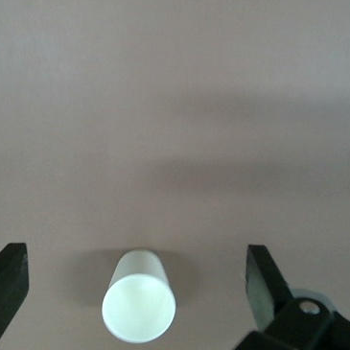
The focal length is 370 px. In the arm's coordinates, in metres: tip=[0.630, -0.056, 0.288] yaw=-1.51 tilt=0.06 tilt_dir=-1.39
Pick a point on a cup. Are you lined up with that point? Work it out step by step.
Cup: pixel (137, 310)
Spot straight below the gripper: (138, 156)
Offset right in the image ~ -0.005 m
Offset up in the image ~ -0.147 m
Image right, in the arm's axes = (cos(yaw), sin(yaw)) = (cos(-1.51), sin(-1.51)) = (0.061, -0.998)
Image up, in the arm's axes = (-sin(yaw), cos(yaw)) = (0.998, 0.061)
Move = offset right * image right + offset up * image up = -0.005 * (0.061, -0.998) + (-0.147) * (0.998, 0.061) = (-0.147, -0.004) m
Target = tip + move = (0.630, -0.056) + (-0.147, -0.004) = (0.483, -0.060) m
Distance to move = sqrt((-0.147)**2 + (-0.004)**2) = 0.147 m
Lined up (within 0.02 m)? 0.147 >= 0.02, so no
